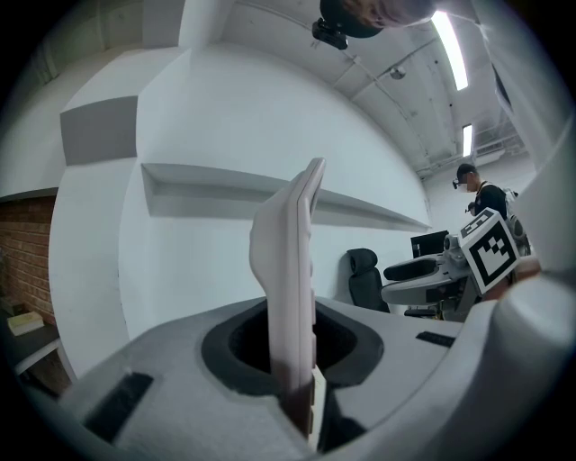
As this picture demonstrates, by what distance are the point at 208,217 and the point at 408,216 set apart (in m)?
2.144

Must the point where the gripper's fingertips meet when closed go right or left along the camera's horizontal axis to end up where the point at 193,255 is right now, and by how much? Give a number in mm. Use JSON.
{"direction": "left", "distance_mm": 394}

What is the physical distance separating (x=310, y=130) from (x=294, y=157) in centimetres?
31.1

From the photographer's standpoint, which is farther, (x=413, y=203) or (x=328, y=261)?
(x=413, y=203)

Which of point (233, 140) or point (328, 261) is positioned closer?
point (233, 140)

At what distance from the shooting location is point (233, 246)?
575mm

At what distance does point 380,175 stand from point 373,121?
1.550 metres

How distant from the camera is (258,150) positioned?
1.742 feet

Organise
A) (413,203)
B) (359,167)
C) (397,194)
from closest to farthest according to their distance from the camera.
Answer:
(359,167) < (397,194) < (413,203)

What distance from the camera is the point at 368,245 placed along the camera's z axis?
1.091 metres

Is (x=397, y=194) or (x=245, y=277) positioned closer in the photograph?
(x=245, y=277)

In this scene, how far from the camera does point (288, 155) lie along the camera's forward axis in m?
0.606

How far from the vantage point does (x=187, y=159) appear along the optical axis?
1.266ft

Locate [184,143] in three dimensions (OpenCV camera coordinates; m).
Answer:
(-0.381, -0.318, 0.385)

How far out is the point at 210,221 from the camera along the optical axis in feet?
1.782

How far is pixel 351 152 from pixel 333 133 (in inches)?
8.16

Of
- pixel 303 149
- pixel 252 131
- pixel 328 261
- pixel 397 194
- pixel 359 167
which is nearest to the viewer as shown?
pixel 252 131

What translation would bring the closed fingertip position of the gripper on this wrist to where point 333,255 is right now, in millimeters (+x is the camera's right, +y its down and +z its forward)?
(291, 119, 746)

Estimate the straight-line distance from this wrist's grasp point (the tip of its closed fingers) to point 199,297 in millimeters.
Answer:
555

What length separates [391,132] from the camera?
1.936 meters

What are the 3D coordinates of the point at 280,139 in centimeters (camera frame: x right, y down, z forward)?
(-3.6, -44.6, 60.2)

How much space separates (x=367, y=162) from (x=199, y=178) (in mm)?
1297

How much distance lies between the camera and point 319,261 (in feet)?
2.583

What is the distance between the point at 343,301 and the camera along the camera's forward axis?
0.829m

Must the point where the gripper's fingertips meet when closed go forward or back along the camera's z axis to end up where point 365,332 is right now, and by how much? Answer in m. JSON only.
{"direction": "back", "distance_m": 0.057}

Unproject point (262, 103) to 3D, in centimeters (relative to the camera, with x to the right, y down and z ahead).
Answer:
(-14.3, -71.4, 60.1)

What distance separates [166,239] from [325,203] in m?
0.904
